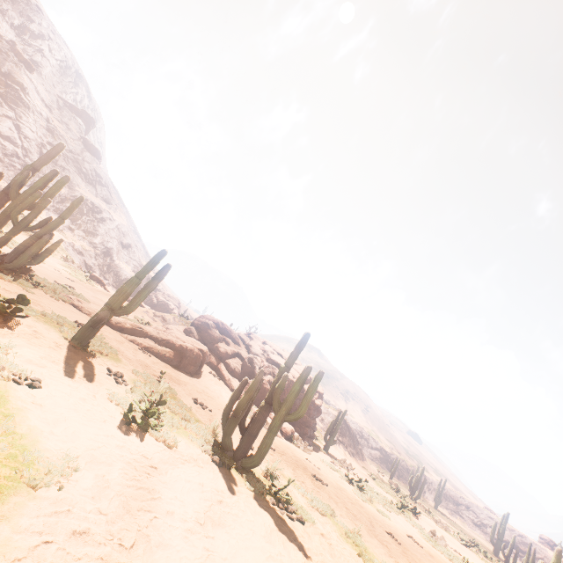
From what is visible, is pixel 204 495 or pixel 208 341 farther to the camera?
pixel 208 341

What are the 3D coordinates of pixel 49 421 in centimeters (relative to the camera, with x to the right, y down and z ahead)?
(-331, 200, 402)

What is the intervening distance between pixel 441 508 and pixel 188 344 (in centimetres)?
6076

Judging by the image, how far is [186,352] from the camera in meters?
14.3

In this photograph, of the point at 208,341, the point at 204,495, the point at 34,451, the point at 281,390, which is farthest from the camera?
the point at 208,341

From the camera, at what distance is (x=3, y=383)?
13.6ft

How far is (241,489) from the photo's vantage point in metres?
5.93

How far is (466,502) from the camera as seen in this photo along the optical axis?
5219cm

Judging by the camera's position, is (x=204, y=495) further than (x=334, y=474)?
No

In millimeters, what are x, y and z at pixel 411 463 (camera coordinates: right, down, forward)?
(26432, 37005, 57344)

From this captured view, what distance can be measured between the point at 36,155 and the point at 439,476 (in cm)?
9490

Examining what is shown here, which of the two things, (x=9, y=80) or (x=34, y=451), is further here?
(x=9, y=80)

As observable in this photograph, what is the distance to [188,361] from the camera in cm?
1430

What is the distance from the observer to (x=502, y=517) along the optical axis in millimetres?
34094

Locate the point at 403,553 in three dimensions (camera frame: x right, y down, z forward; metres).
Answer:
(3.84, 8.58, 8.87)

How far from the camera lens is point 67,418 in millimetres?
4305

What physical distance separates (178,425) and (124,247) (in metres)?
47.0

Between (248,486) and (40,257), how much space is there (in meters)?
11.3

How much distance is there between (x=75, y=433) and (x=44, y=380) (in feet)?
4.89

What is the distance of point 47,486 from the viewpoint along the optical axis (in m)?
2.92

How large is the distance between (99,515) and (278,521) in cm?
391

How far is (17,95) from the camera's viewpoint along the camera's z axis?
1524 inches

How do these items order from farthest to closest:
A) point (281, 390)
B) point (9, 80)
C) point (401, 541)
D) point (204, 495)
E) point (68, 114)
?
point (68, 114) → point (9, 80) → point (401, 541) → point (281, 390) → point (204, 495)
